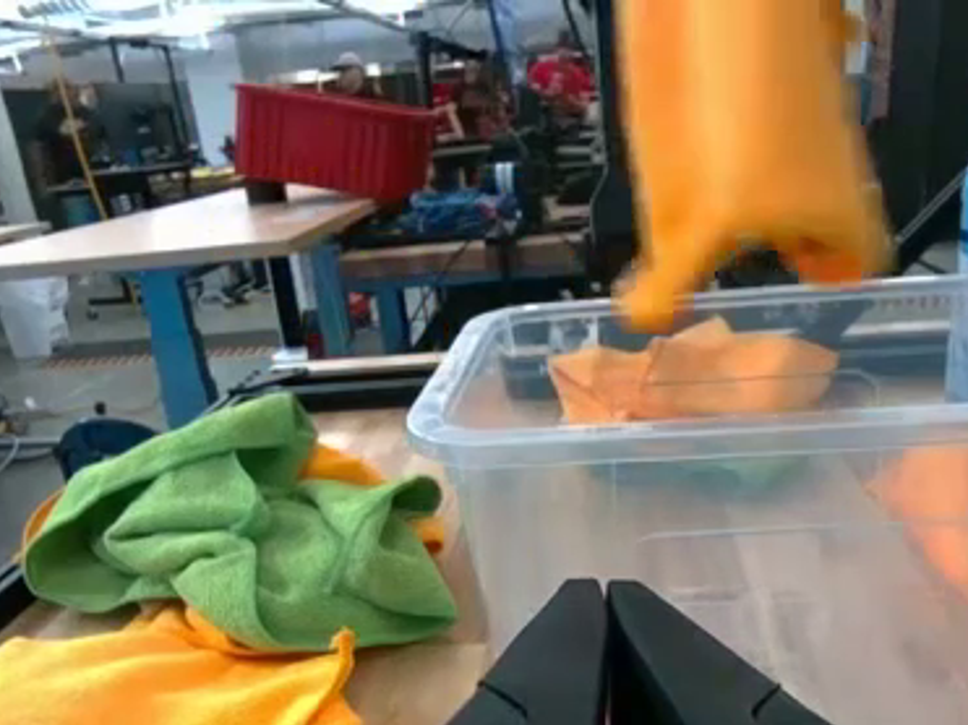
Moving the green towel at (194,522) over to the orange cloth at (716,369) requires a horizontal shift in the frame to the right.
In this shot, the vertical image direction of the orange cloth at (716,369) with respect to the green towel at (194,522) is up.
